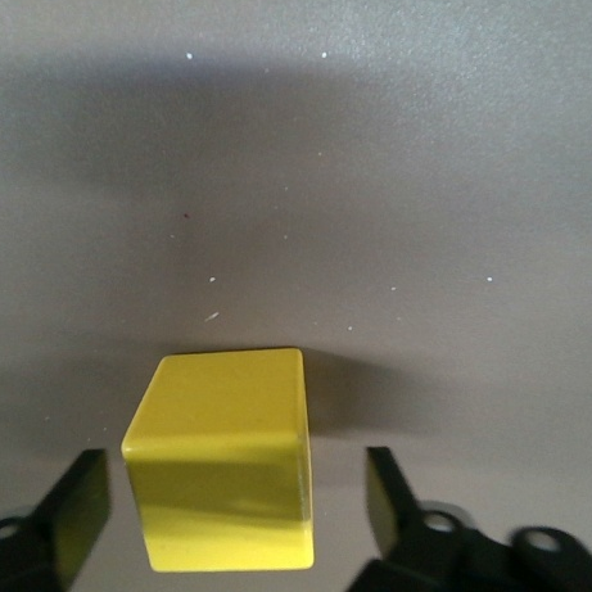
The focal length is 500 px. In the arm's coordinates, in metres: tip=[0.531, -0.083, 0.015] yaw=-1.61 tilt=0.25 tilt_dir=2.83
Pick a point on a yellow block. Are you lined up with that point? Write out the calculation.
Yellow block: at (217, 438)
Where the gripper would land: (237, 466)
Gap right in the image ≈ -0.003 m
Gap up in the image ≈ 0.024 m
Image right, in the arm's axes = (cos(yaw), sin(yaw)) = (cos(-1.61), sin(-1.61)) = (-0.039, -0.999)
Image up, in the arm's axes = (-sin(yaw), cos(yaw)) = (0.999, -0.039)
Move = gap right × image right + gap up × image up = -0.003 × (-0.039, -0.999) + 0.024 × (0.999, -0.039) = (0.024, 0.002) m
Goal = tip + move = (0.531, -0.083) + (0.024, 0.002) = (0.555, -0.081) m
Distance to move = √(0.024² + 0.002²) = 0.024 m
Lined up (within 0.02 m)? 0.024 ≥ 0.02, so no
